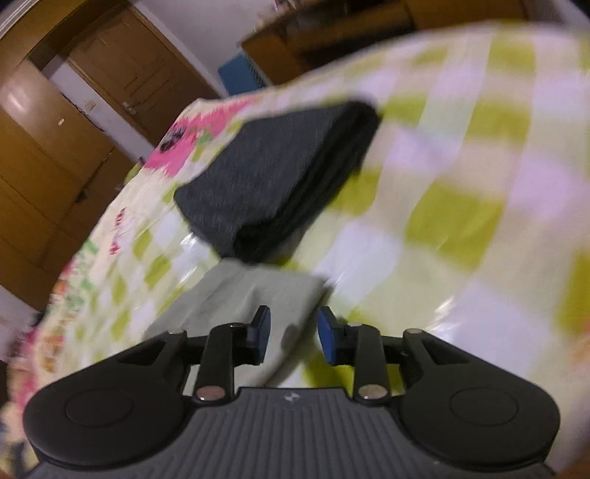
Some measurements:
Give me the range from the camera to the point at 106,188. (Unit: cm)
Answer: About 187.4 centimeters from the camera.
Estimate the distance that separates the point at 317,227 and the point at 106,188. (Unit: cm)
Answer: Around 229.9 centimeters.
Find the distance between the point at 510,227 and the point at 413,273. (Unit: cm)
Answer: Approximately 7.0 centimeters.
Can you see whether the point at 413,273 or the point at 317,227 is farther from the camera?
Answer: The point at 317,227, by depth.
Is distance camera to the point at 117,86 smaller than 400 centimeters? (yes/no)
Answer: yes
Guess how far the point at 510,227 is from the lens. (Unit: cm)
Answer: Maybe 12.6 centimeters.
What's the as-the-crow-flies distance from the point at 117,86 to the point at 196,280 (cm)?
Answer: Estimated: 284.9 centimeters.
From the camera's point of view, which is nearer: the point at 339,216 or the point at 196,280?
Answer: Closer: the point at 339,216
